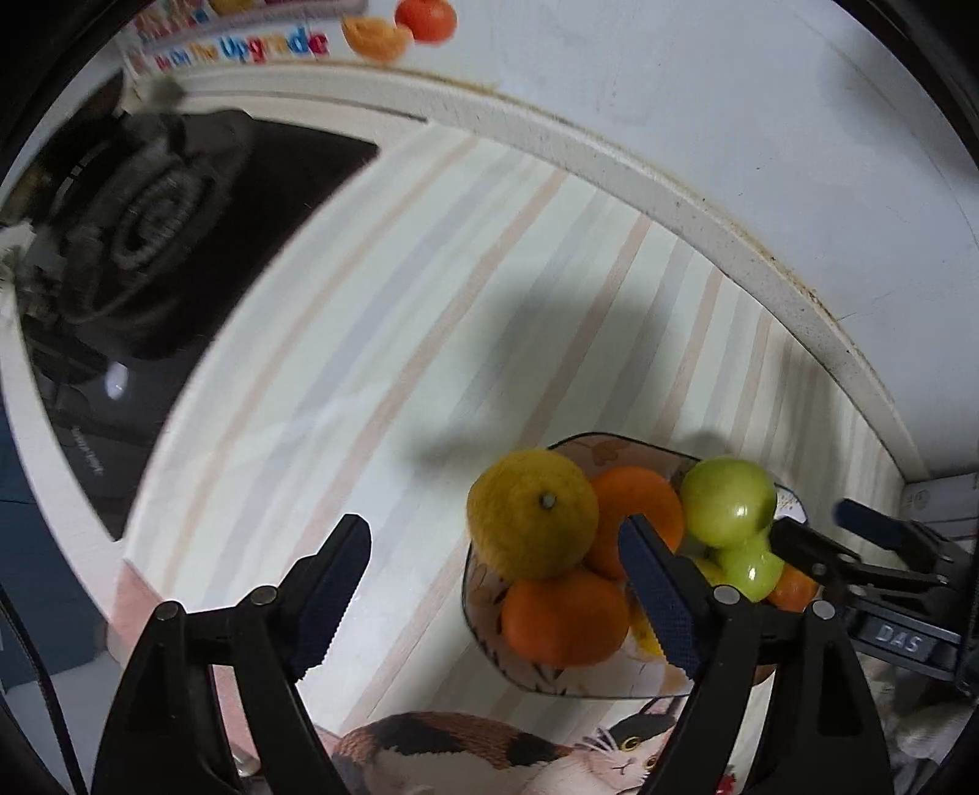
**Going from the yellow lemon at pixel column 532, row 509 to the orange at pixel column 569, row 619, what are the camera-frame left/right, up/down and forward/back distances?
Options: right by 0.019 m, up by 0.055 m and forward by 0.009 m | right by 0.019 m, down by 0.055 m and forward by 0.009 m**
right by 0.019 m, down by 0.055 m and forward by 0.009 m

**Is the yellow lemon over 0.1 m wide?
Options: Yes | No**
No

